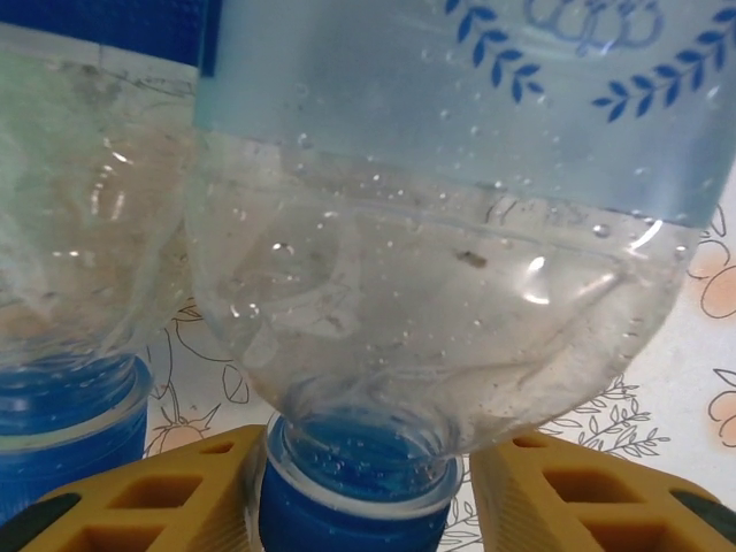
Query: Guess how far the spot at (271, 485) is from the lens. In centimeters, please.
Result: 7.4
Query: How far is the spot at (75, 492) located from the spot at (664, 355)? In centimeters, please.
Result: 12.0
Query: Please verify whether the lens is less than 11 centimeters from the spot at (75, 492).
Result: yes
